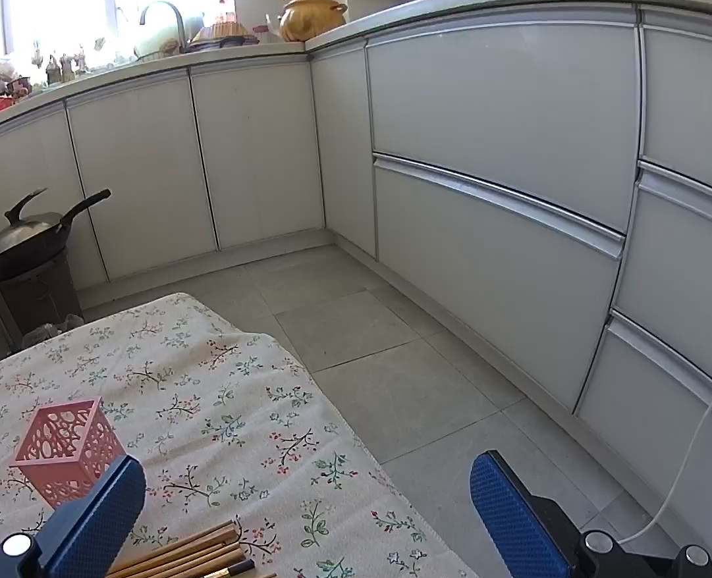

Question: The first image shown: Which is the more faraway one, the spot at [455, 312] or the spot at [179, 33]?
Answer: The spot at [179, 33]

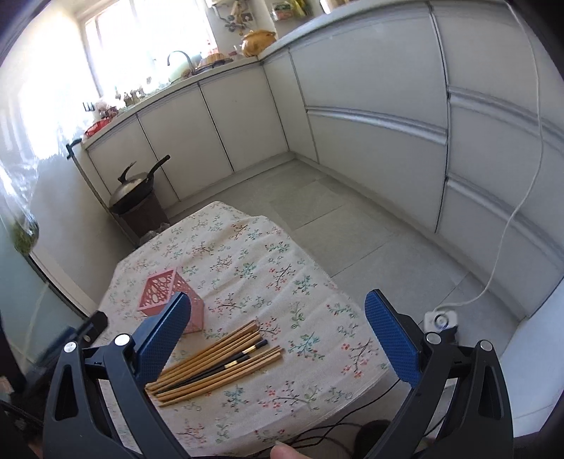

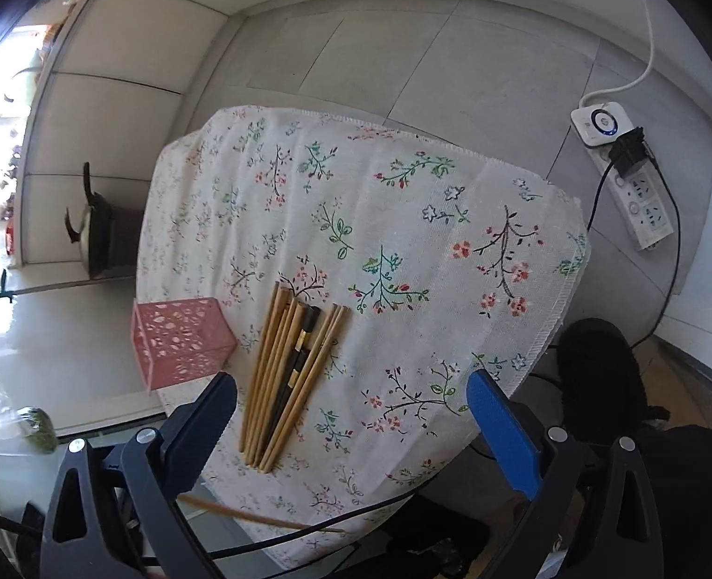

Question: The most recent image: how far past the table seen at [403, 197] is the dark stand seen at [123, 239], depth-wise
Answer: 0.61 meters

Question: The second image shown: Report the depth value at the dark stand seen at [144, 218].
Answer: 1.01 meters

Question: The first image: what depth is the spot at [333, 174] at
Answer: 1.32 meters

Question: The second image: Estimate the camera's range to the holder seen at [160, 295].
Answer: 0.35 meters

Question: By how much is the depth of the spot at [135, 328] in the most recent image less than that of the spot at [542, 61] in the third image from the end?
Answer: 0.25 meters

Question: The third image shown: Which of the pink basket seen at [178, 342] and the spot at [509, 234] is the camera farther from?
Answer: The pink basket seen at [178, 342]

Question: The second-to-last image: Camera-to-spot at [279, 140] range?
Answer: 1.36 meters

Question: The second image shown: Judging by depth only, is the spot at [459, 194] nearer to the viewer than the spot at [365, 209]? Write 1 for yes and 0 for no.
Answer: 1

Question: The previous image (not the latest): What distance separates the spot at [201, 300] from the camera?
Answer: 0.39 meters

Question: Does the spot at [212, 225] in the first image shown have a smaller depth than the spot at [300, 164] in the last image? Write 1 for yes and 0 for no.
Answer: 0

